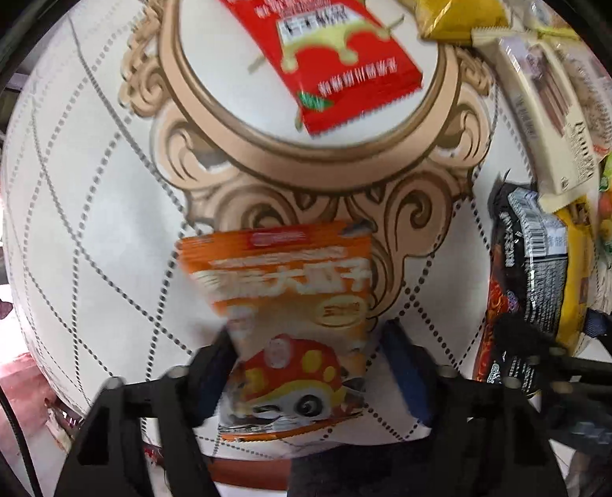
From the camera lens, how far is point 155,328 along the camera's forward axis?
0.321 feet

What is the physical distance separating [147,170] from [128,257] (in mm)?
40

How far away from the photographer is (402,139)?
3.73 inches

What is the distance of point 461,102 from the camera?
0.090 meters

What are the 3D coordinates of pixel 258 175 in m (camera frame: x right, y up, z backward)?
(-0.019, 0.029, -0.093)

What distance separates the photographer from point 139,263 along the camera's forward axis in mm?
91

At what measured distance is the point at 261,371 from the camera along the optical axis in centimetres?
9.0

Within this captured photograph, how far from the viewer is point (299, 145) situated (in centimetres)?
9.2

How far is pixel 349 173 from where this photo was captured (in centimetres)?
9.7

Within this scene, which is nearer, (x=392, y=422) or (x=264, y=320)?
(x=264, y=320)

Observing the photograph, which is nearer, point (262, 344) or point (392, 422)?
point (262, 344)

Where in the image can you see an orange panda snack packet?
[285,302]

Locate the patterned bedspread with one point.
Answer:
(91, 196)

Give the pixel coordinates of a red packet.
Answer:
(329,61)

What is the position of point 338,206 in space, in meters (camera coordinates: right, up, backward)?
(0.014, 0.017, -0.099)

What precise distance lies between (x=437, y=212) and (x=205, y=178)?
10.5 cm

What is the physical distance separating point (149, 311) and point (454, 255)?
0.153m

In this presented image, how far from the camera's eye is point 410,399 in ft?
0.239

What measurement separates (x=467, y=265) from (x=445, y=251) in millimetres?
18
